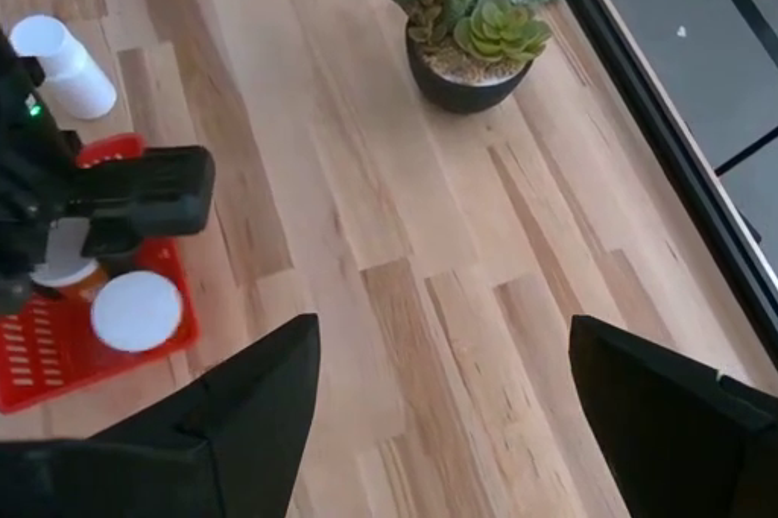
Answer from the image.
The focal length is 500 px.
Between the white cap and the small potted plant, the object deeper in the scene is the small potted plant.
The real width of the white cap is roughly 2.0 in.
